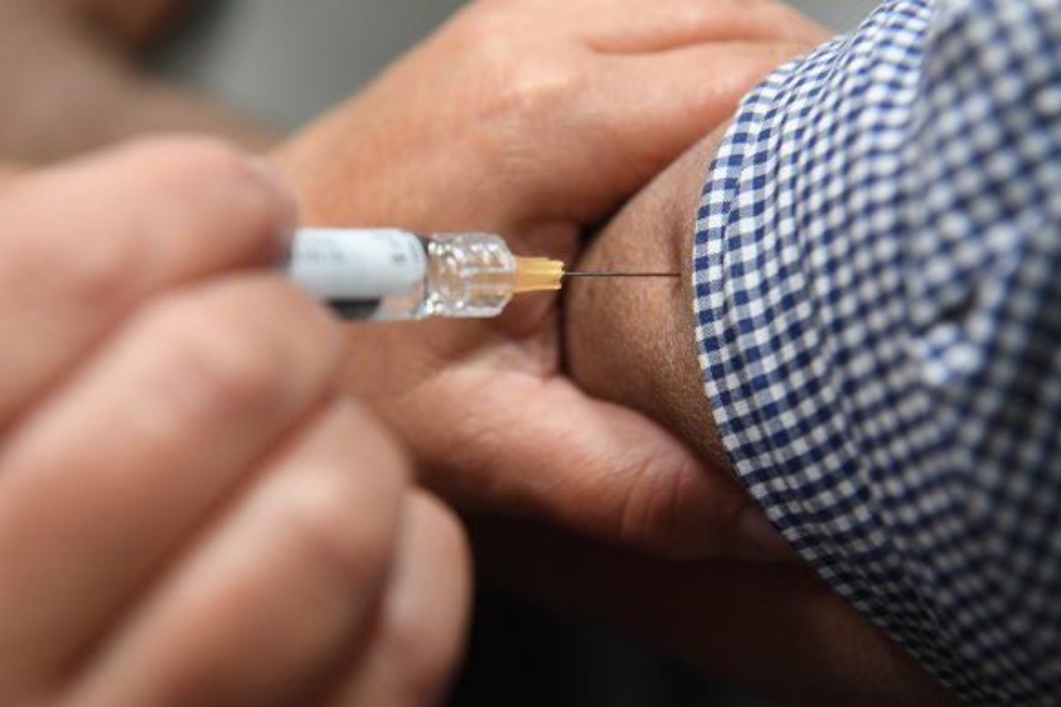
### Range to the syringe needle at pixel [622, 275]?
Options: 19.5 cm | 37.2 cm | 71.0 cm
19.5 cm

### Which is at less depth: the label on syringe at pixel [356, 262] or pixel [93, 260]?
Options: pixel [93, 260] | the label on syringe at pixel [356, 262]
pixel [93, 260]

### How far back from pixel [843, 358] is pixel [449, 437] along the optical axis?
Options: 2.5 cm | 5.5 cm
5.5 cm

